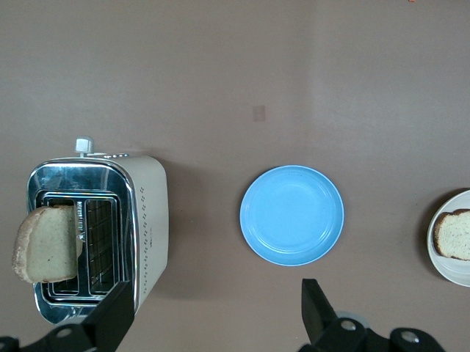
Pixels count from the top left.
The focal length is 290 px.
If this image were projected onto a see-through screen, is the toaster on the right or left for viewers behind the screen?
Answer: right
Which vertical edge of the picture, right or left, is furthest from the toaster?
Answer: right
